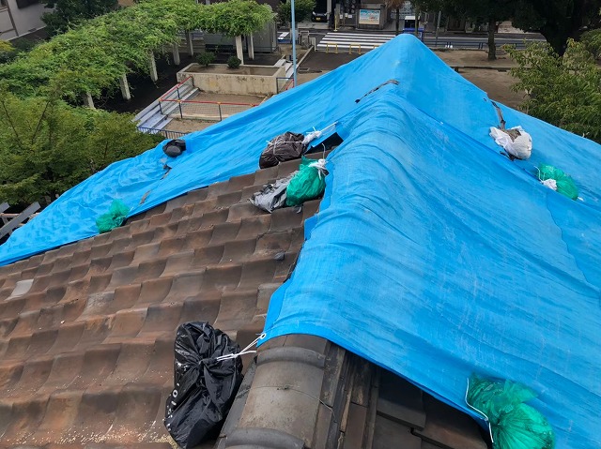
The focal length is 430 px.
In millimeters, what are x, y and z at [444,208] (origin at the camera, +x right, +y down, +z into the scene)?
(1190, -132, 3570)

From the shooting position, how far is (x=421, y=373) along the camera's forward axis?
2.31 m

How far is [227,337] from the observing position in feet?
9.14

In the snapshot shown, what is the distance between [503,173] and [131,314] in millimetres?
4013

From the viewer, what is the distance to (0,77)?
1645 centimetres

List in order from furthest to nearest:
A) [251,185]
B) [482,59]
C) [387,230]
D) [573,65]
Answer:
[482,59]
[573,65]
[251,185]
[387,230]

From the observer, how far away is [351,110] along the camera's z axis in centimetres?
523

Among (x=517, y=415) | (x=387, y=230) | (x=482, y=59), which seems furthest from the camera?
(x=482, y=59)

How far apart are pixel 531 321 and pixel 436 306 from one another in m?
0.75

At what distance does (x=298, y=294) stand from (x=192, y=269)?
2.03 meters

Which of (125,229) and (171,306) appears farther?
(125,229)

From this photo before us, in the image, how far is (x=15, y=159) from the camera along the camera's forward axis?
10055 mm

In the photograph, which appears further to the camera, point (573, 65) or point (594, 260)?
point (573, 65)

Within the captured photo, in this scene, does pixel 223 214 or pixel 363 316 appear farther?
pixel 223 214

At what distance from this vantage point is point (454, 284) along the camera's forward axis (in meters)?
2.84

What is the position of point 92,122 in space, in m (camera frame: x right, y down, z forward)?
(-6.72, -3.31, 13.98)

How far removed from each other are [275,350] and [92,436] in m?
1.73

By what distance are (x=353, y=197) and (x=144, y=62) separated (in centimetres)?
2275

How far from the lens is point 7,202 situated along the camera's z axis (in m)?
10.2

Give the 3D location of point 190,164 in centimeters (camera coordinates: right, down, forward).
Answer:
(-175, -95, 685)

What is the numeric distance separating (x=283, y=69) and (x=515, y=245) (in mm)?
23833

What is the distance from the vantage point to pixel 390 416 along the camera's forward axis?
7.80ft

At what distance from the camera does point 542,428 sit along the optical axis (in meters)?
2.23
